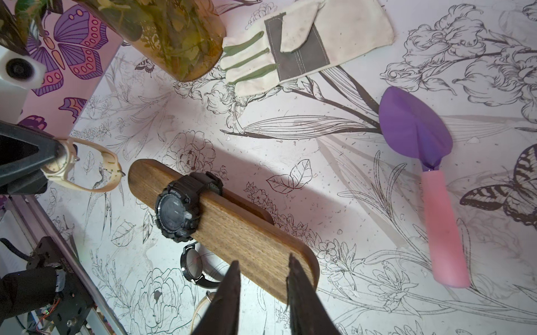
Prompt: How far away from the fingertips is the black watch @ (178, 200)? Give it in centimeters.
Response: 13.4 centimeters.

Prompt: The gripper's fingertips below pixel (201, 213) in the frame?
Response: Yes.

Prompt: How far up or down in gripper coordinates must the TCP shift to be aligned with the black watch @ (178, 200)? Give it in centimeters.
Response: Down 3.0 centimeters.

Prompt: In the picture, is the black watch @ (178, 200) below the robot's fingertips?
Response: No.

